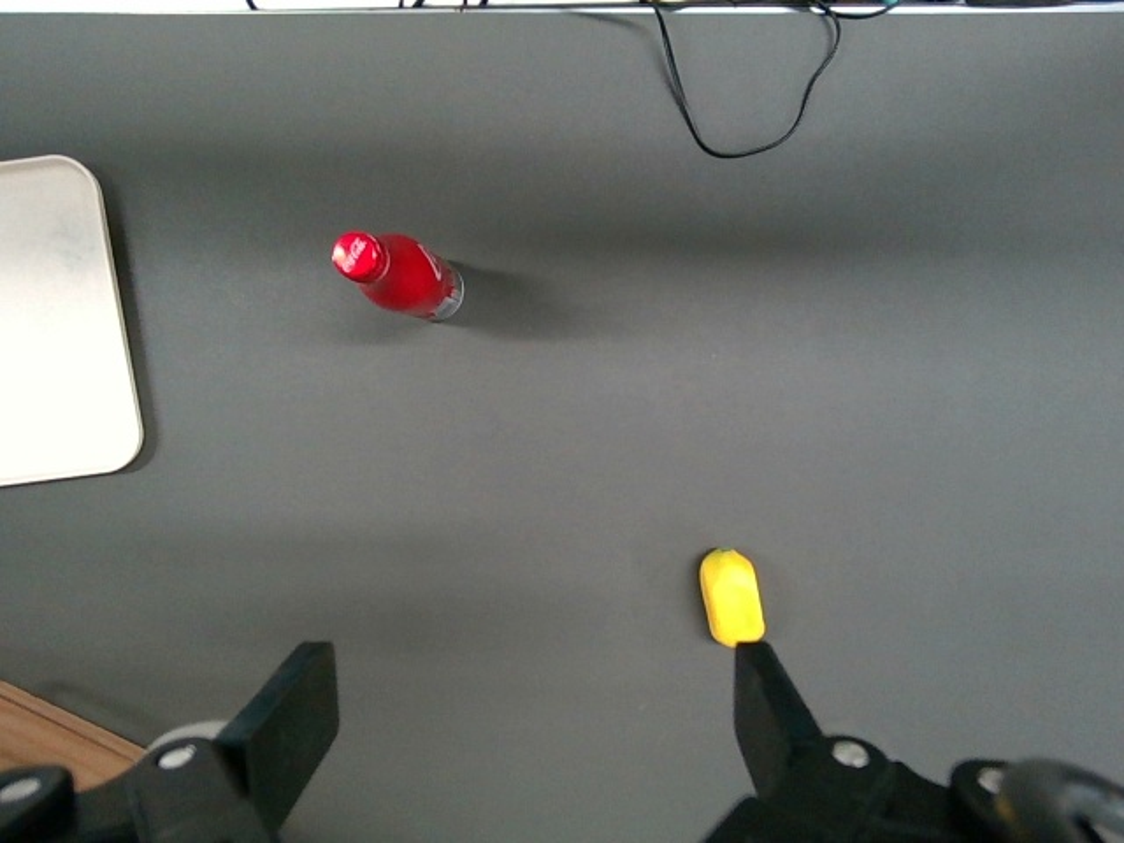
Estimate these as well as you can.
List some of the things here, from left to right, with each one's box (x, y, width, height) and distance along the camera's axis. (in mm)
1. red bottle: [332, 232, 132, 89], 434 mm
2. yellow plastic object: [699, 548, 67, 100], 578 mm

